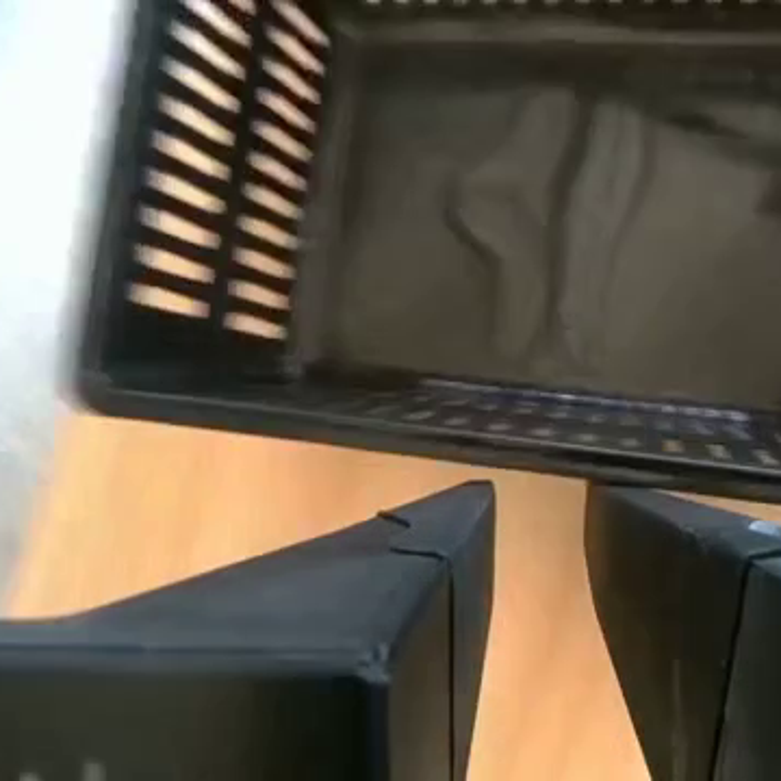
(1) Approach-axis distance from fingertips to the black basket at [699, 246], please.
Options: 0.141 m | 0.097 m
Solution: 0.097 m
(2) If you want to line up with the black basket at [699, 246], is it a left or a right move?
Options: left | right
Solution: right
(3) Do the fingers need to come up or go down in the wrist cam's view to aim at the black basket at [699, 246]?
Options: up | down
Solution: up
